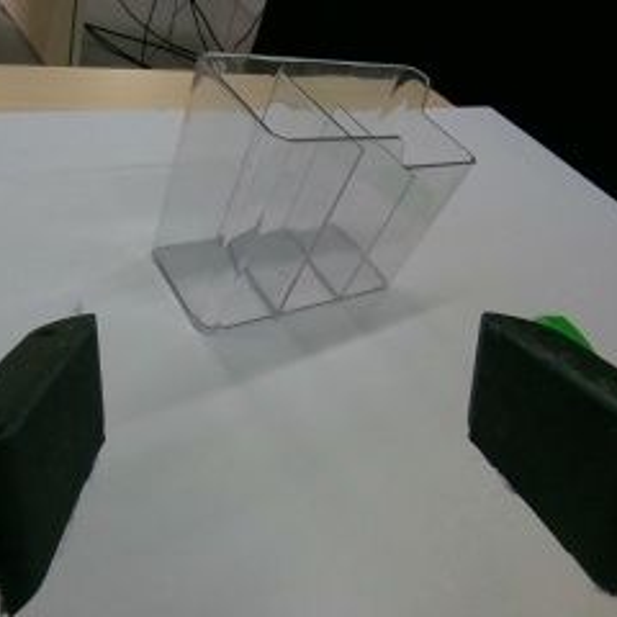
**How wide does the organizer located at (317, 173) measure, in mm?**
132

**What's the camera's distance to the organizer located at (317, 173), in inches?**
8.0

